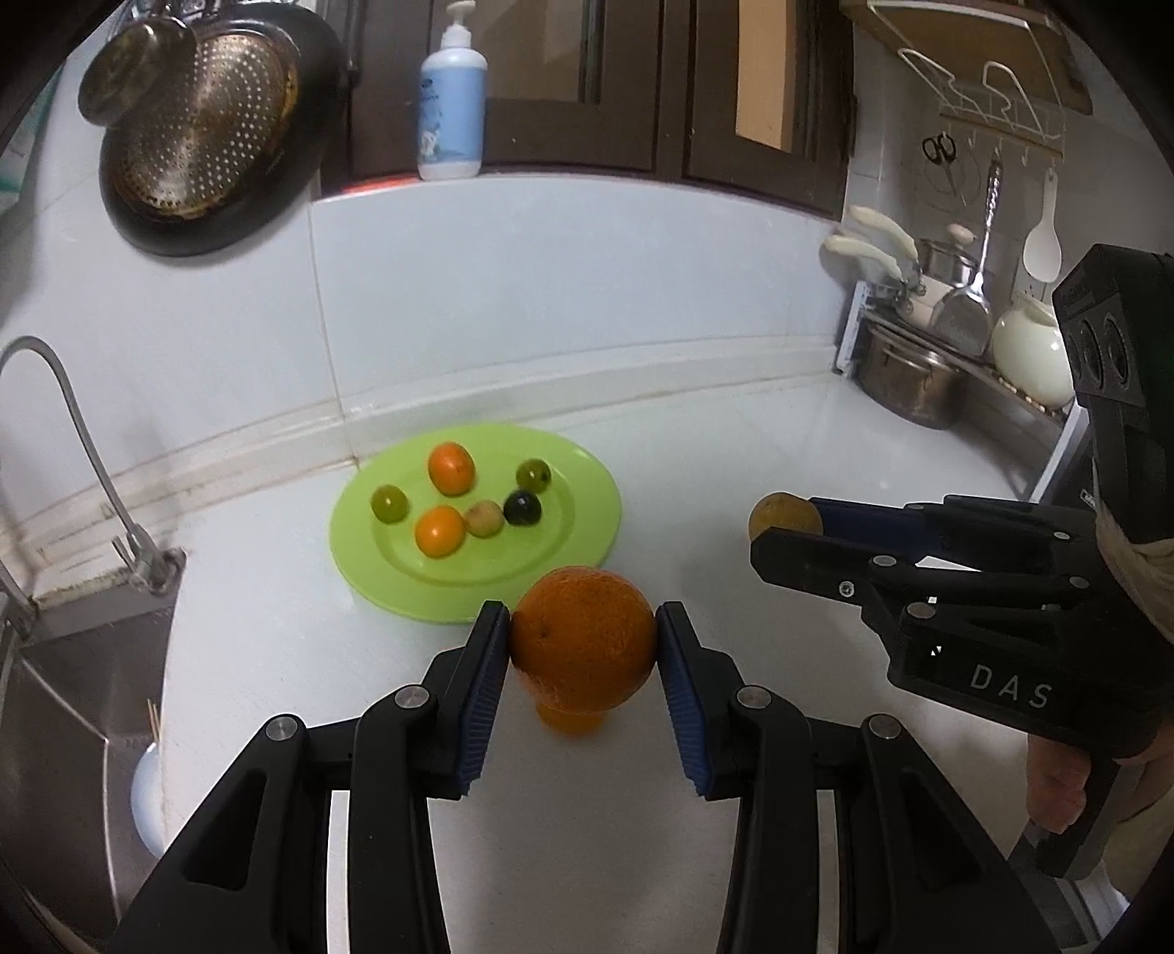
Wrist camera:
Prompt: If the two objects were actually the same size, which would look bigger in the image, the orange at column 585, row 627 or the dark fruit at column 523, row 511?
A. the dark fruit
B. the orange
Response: B

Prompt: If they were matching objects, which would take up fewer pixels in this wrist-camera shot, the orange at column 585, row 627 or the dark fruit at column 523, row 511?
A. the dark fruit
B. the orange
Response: A

